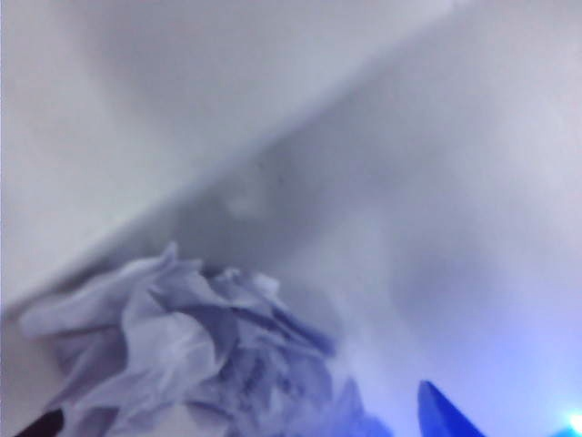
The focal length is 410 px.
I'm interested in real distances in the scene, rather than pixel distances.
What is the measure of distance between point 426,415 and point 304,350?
5.5cm

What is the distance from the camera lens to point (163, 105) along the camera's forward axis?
0.407ft

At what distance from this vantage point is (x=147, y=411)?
129 millimetres

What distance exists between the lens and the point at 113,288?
0.420ft

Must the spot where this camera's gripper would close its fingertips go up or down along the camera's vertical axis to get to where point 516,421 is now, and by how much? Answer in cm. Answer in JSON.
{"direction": "down", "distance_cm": 3.4}

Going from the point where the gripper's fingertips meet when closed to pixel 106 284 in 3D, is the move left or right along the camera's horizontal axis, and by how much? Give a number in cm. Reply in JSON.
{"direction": "left", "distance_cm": 5.0}

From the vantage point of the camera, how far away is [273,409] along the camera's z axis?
0.134 meters

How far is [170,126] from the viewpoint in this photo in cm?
12.5

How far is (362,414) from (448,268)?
0.191 ft

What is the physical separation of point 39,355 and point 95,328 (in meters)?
0.021

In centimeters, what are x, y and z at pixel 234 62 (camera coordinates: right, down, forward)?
(-1.9, -4.7, 12.4)

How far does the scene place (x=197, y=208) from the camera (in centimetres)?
12.9

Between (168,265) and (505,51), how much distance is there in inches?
4.85

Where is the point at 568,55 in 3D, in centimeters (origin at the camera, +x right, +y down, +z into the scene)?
(8.4, -5.1, 12.9)

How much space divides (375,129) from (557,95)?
0.194 feet

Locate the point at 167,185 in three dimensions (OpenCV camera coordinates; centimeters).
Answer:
(-4.0, -1.1, 12.7)

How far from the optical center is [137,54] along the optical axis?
0.121m

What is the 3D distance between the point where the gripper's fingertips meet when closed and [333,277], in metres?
0.049

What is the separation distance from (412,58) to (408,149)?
1.07 inches

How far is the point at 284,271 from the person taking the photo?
0.438 feet

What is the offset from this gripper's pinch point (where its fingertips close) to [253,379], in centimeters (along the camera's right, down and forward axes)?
(-0.5, 1.3, 3.7)

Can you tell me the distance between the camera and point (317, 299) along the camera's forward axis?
135 mm
